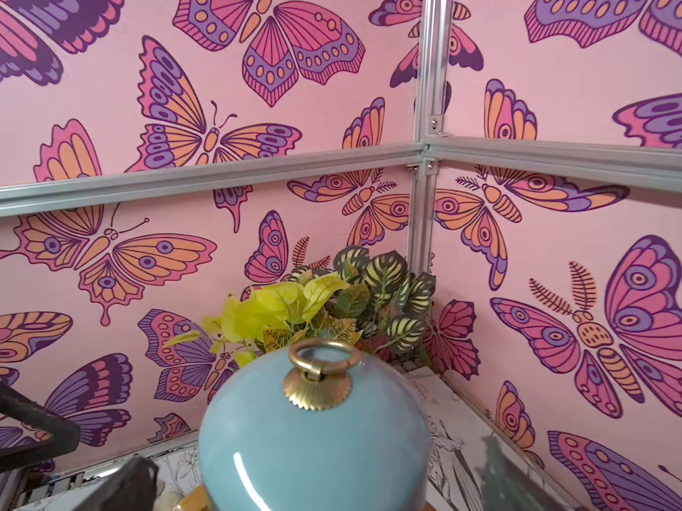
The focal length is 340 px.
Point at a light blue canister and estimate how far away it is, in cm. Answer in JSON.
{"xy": [314, 480], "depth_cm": 8.8}
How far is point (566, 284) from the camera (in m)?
0.423
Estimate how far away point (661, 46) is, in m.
0.306
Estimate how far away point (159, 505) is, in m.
0.470
